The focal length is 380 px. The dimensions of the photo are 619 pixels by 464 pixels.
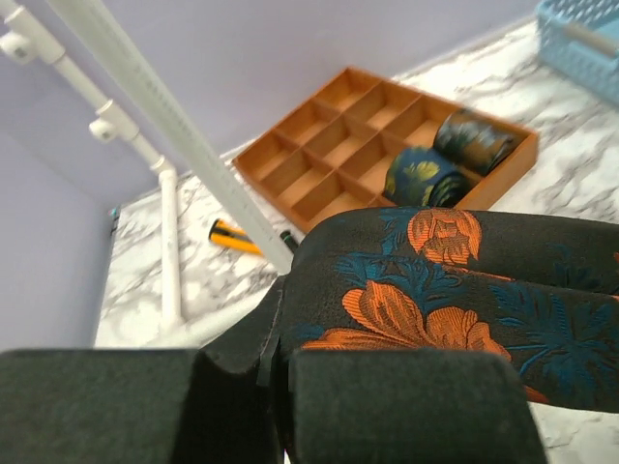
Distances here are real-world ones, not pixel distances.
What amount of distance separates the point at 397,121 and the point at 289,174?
0.572 ft

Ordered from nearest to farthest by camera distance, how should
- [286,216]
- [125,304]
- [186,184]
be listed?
[286,216], [125,304], [186,184]

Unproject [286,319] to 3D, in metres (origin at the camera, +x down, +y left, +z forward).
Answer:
(0.021, 0.007, 0.098)

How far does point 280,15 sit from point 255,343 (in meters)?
0.604

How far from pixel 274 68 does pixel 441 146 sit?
33.4 centimetres

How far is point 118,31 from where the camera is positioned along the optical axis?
229 millimetres

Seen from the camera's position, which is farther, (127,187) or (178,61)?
(127,187)

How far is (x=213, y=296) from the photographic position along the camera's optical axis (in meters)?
0.529

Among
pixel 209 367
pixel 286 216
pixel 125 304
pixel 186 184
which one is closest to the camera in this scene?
pixel 209 367

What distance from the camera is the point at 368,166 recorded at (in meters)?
0.546

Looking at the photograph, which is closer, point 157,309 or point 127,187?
point 157,309

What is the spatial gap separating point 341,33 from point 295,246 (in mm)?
361

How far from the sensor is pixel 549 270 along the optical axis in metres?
0.119

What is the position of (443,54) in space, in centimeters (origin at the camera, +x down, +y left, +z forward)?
(-31.4, -22.5, 64.8)

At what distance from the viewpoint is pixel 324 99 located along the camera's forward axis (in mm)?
641

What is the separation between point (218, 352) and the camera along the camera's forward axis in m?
0.074

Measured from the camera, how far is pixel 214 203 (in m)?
0.644

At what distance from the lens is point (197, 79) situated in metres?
0.616

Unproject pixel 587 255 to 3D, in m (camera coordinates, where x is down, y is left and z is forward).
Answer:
(0.006, -0.089, 0.122)

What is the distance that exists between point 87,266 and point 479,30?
2.602 feet

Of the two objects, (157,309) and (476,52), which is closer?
(157,309)

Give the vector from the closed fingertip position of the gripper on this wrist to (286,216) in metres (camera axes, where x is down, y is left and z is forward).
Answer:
(-0.047, 0.029, 0.377)

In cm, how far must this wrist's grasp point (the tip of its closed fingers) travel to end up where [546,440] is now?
29.6

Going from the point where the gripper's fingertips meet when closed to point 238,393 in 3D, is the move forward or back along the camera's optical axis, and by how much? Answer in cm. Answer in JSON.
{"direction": "back", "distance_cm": 10.3}

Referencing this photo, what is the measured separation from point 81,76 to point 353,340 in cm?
65.2

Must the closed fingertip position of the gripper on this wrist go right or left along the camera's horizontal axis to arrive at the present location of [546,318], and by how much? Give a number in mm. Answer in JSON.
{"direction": "right", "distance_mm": 73}

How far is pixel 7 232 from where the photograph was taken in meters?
0.547
